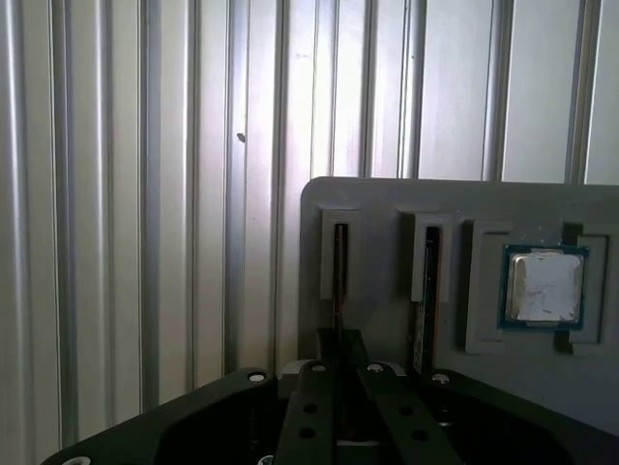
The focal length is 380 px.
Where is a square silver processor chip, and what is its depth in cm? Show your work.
Position in the image: (545, 278)
Endpoints: (541, 325), (547, 249)
Apparent size = sqrt((547 - 541)^2 + (325 - 249)^2) = 76 px
Physical size ≈ 3.2 cm
Distance = focal length * physical size / apparent size = 380 * 3.2 / 76 = 16.0 cm
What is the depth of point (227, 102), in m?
0.173
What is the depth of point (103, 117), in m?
0.174
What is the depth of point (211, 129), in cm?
17.4
